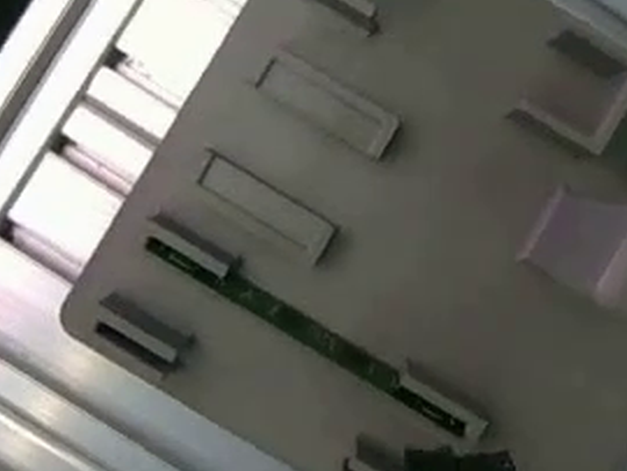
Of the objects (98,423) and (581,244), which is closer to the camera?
(581,244)

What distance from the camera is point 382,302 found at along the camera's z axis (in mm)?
360

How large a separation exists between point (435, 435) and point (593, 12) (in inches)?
6.94

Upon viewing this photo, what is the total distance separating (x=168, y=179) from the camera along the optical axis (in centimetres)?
36.0

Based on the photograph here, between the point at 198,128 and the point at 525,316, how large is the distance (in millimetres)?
146

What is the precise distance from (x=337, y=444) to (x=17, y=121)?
0.18 m

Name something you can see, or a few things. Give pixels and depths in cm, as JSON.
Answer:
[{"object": "grey fixture plate", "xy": [426, 175], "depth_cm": 35.4}]

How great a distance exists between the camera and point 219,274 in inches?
13.38

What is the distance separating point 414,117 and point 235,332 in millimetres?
108

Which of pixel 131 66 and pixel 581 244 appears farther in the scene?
pixel 131 66

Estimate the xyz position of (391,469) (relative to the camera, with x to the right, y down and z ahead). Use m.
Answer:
(0.030, 0.087, 0.352)

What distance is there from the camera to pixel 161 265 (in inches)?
14.31

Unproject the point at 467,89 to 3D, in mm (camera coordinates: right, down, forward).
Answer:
(60, -57, 350)

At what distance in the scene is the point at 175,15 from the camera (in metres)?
0.36

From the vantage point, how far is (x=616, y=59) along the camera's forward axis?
1.016ft

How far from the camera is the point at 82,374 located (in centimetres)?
38.0

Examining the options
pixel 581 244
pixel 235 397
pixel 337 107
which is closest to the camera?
pixel 581 244

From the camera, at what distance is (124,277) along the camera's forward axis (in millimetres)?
366
